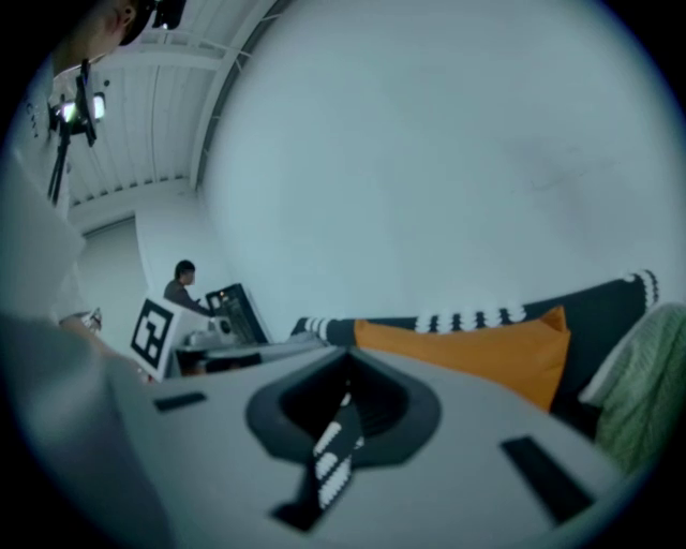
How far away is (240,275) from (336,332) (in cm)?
137.8

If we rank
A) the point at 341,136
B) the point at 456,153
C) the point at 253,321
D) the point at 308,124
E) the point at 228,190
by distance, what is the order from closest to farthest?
1. the point at 456,153
2. the point at 341,136
3. the point at 308,124
4. the point at 228,190
5. the point at 253,321

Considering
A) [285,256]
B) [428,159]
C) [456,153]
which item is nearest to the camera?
[456,153]

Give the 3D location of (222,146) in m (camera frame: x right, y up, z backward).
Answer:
(-1.185, 1.182, -1.074)

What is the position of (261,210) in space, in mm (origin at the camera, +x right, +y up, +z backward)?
(-533, 371, -897)

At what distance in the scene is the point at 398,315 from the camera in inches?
21.65

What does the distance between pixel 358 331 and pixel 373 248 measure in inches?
10.79

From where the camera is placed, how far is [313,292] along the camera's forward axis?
807mm

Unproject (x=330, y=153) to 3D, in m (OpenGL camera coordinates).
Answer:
(-0.060, 0.425, -0.511)

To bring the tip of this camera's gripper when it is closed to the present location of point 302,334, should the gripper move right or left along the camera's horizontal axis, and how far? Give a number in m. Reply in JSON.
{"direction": "left", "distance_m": 0.212}

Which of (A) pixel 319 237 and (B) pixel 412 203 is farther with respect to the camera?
(A) pixel 319 237

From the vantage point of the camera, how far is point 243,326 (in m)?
1.430

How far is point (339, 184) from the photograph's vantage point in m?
0.536

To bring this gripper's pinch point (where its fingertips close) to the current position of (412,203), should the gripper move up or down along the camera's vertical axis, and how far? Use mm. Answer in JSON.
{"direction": "up", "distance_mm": 244}

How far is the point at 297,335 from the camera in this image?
785mm

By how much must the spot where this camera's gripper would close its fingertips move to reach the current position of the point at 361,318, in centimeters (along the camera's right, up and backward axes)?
(6.8, -14.9, -54.8)

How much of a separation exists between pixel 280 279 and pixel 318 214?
545mm

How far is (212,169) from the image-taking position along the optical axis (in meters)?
1.365

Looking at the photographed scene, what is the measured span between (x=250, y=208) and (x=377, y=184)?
93.5 centimetres

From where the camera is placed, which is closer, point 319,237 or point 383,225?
point 383,225

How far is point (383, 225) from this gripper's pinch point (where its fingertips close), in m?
0.450

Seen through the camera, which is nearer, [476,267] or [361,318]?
[476,267]

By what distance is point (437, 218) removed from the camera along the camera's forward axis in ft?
1.285

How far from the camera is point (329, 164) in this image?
52.9 centimetres

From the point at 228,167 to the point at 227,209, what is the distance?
384mm

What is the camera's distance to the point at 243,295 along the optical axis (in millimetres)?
1463

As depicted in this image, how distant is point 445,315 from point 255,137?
1.317 meters
